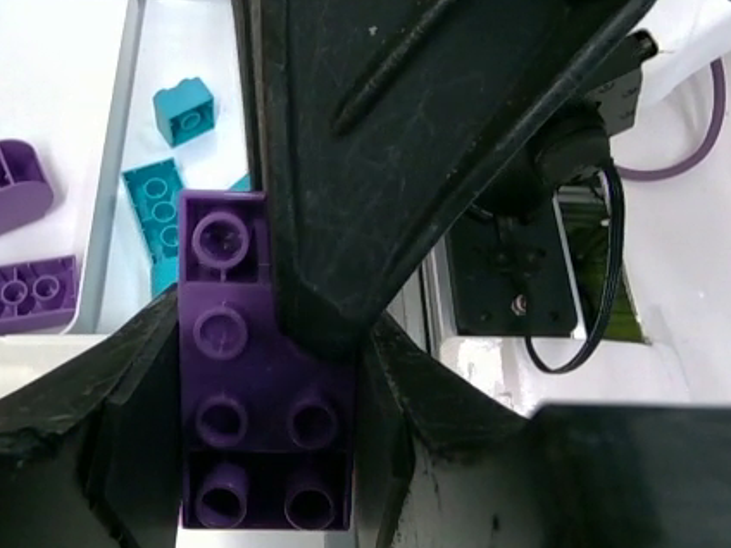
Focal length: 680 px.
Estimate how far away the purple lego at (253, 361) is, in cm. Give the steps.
True span ≈ 2.7 cm
Opposite edges: (180, 361), (330, 361)
Span in the image = 330 - 180 = 150 px
Depth = focal length · true span / span in the image = 680 · 2.7 / 150 = 12.2 cm
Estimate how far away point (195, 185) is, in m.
0.41
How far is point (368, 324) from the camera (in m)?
0.11
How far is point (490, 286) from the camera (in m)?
0.39
